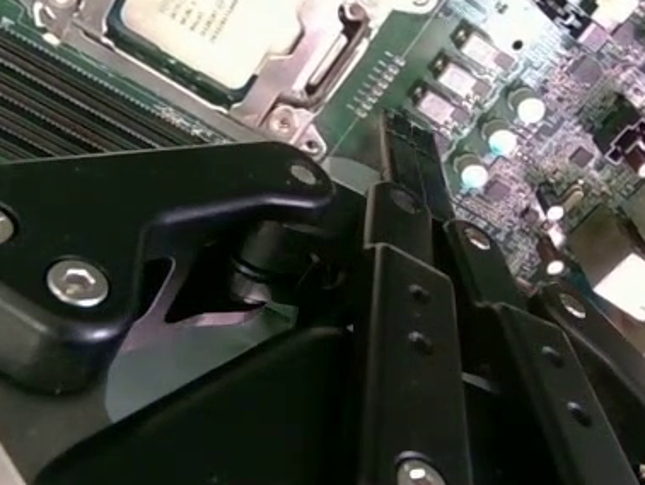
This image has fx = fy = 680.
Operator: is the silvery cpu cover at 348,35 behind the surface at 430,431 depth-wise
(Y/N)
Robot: Y.
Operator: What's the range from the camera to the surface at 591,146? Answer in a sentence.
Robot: The surface at 591,146 is at a depth of 8.1 inches.
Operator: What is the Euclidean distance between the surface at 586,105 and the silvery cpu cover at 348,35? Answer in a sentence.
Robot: Measured point to point, the surface at 586,105 and the silvery cpu cover at 348,35 are 3.0 inches apart.
